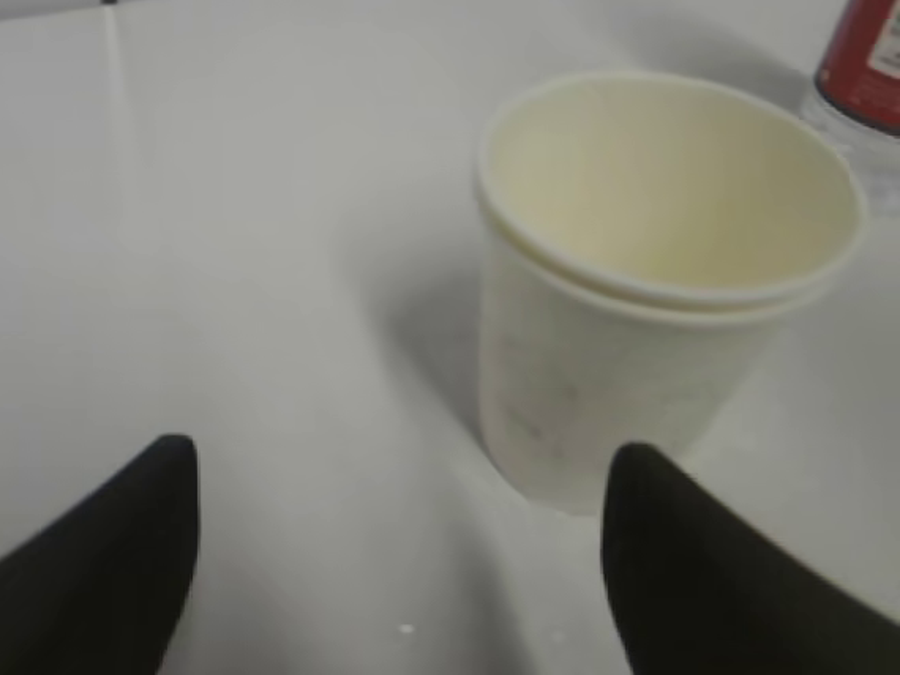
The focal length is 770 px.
the bottle seen at (853, 100) forward separation from fingertips along the gripper's axis: 160 mm.
sideways and up-down TCP shift to the bottle seen at (853, 100): Right 147 mm, up 33 mm.
left-right and up-down from the gripper's centerline to the cup seen at (663, 224): Right 60 mm, up 18 mm.
the cup seen at (663, 224) camera depth: 181 mm.
